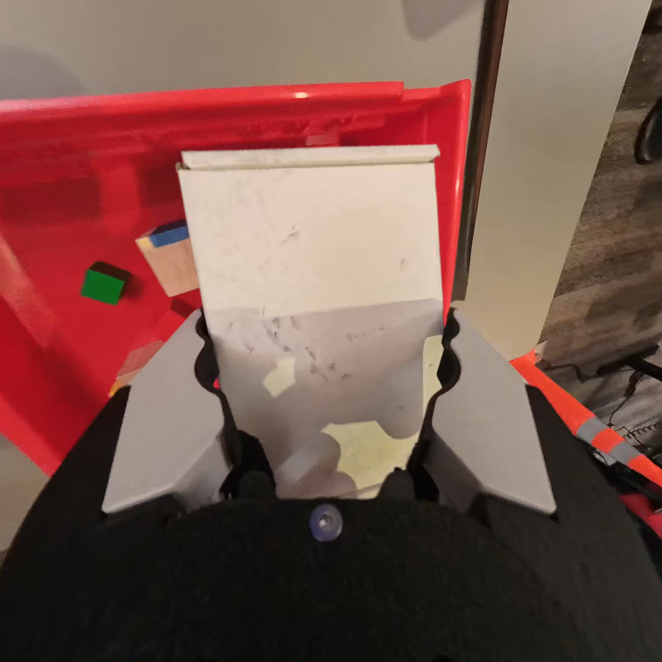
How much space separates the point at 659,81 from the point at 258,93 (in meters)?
1.754

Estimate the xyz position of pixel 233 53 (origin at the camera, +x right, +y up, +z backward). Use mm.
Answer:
(-60, 171, -171)

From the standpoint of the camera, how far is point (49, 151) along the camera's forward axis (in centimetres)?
12.3

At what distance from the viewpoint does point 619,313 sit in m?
1.702

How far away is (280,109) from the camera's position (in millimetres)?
116

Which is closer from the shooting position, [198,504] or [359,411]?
[198,504]

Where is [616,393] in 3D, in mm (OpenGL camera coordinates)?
(2336, -512, -2274)

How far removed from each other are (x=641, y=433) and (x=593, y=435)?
287.6 centimetres

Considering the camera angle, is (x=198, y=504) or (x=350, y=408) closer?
(x=198, y=504)

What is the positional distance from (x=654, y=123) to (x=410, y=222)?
5.642ft

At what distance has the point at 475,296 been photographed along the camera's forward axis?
338 millimetres

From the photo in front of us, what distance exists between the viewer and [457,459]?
0.208 feet

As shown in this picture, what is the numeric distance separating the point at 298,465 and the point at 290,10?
0.263 m

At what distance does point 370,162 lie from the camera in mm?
107

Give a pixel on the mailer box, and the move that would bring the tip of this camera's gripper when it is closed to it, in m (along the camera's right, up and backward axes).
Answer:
[311, 232], offset (-0.007, 0.024, 0.042)

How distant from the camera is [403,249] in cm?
11.9

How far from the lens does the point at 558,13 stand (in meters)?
0.222

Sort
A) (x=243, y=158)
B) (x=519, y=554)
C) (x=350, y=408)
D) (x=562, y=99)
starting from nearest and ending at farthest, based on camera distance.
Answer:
(x=519, y=554) → (x=243, y=158) → (x=350, y=408) → (x=562, y=99)
